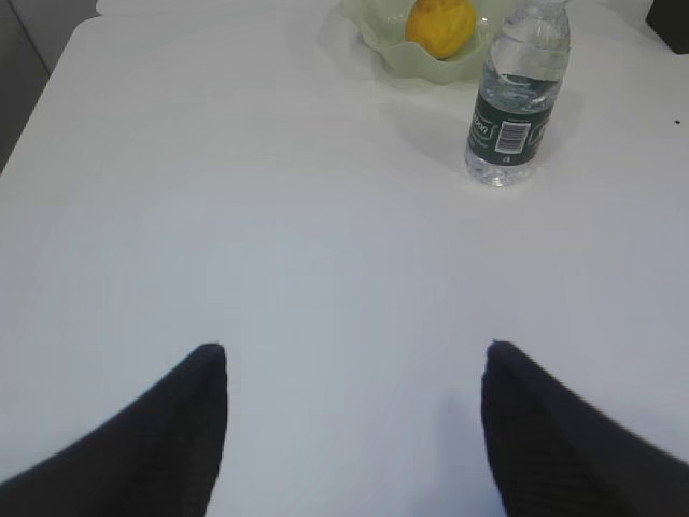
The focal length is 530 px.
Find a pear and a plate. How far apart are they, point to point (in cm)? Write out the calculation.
Pear: at (440, 24), depth: about 53.5 cm
Plate: at (432, 58), depth: about 51.4 cm
Difference in the image plane: about 4.3 cm
Depth difference = 53.5 - 51.4 = 2.1 cm
Straight-line distance = sqrt(difference in the image plane^2 + depth difference^2) = sqrt(4.3^2 + 2.1^2) = 4.8 cm
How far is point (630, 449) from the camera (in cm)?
7.7
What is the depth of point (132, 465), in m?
0.07
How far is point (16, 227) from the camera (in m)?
0.44
